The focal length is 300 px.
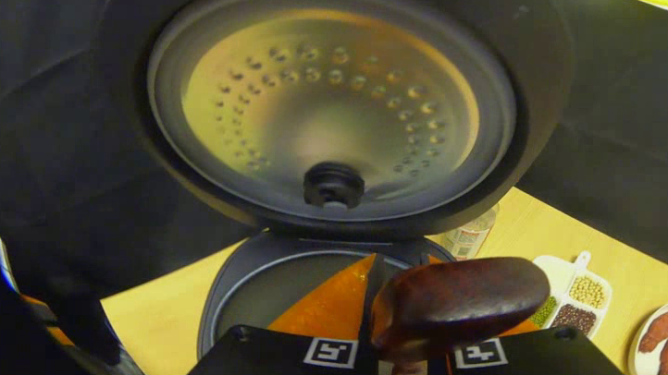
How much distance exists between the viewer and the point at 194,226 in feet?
2.928

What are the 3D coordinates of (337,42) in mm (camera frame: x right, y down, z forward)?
(-1, -72, 118)

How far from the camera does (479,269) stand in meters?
0.063

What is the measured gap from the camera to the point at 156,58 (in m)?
0.125

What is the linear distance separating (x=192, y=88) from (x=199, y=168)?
8.3cm

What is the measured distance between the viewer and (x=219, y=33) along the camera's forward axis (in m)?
0.116

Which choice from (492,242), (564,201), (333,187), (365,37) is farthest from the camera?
(564,201)

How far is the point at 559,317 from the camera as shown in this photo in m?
0.293

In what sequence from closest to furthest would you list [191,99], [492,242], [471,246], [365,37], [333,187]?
[365,37] → [191,99] → [333,187] → [471,246] → [492,242]

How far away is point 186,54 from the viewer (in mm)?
127

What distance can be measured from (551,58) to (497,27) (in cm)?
3.4

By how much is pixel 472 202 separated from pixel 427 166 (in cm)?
4.8

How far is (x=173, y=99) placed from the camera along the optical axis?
0.157 metres

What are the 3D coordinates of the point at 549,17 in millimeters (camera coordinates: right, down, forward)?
(82, -74, 75)

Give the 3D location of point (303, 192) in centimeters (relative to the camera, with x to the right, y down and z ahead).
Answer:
(-2.4, 0.5, 23.3)

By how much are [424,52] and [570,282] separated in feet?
1.468

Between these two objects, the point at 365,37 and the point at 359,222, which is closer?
the point at 365,37

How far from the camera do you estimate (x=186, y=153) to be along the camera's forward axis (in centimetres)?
20.2

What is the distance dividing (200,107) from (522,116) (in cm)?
18.8

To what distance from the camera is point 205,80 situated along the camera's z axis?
0.148 metres

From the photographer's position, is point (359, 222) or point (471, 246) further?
point (471, 246)

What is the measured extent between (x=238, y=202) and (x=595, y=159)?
1.968 feet

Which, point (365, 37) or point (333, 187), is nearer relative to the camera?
point (365, 37)
